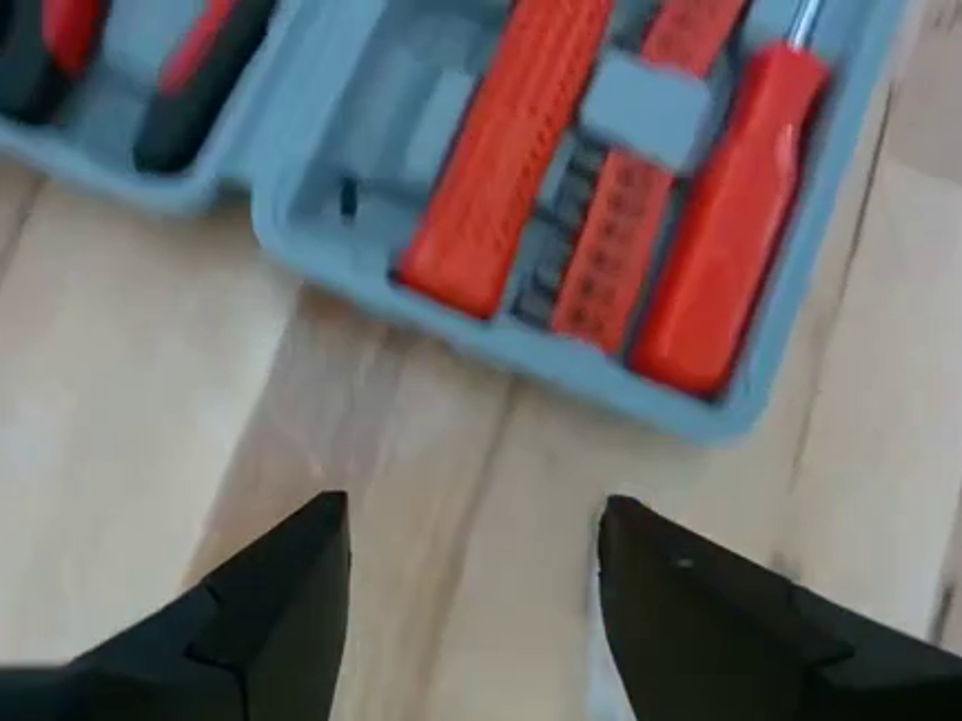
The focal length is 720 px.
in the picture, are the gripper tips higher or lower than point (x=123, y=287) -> The gripper tips are lower in the picture.
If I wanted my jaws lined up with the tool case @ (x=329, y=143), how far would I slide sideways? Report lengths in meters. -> 0.030 m to the left or so.
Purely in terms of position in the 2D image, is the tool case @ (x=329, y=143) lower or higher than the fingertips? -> The tool case @ (x=329, y=143) is higher in the 2D image.
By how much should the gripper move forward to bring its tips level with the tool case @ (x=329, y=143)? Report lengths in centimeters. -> 7.4 cm more.
